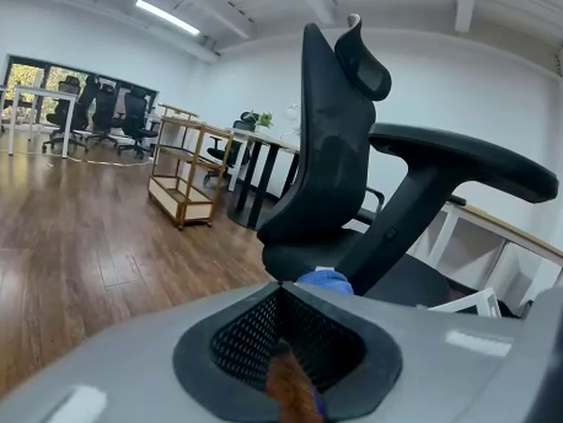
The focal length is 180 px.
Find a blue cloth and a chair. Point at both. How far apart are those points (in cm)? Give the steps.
Blue cloth: at (323, 282), depth ≈ 20.7 cm
Chair: at (336, 150), depth ≈ 53.4 cm
Offset across the image ≈ 26.1 cm
Depth offset = 53.4 - 20.7 = 32.7 cm
Total distance = √(offset across the image² + depth offset²) = √(26.1² + 32.7²) = 41.8 cm
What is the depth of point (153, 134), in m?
2.730
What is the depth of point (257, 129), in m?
1.430
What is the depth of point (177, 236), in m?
1.077
